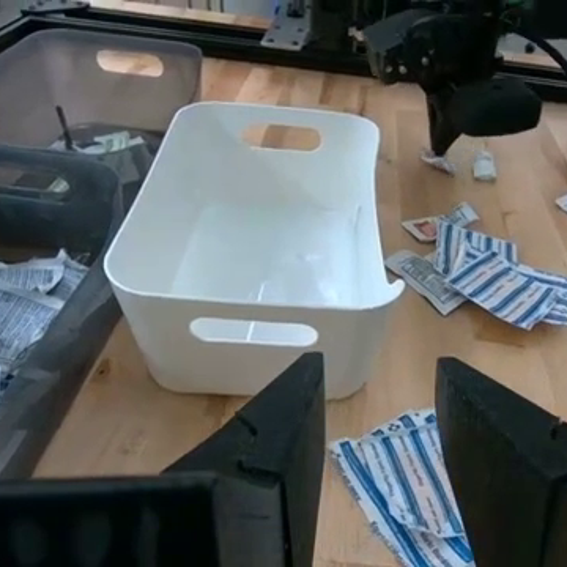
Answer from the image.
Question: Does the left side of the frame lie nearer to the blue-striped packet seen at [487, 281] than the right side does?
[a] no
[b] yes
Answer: a

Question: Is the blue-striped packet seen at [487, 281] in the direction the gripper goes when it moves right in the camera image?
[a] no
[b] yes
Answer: b

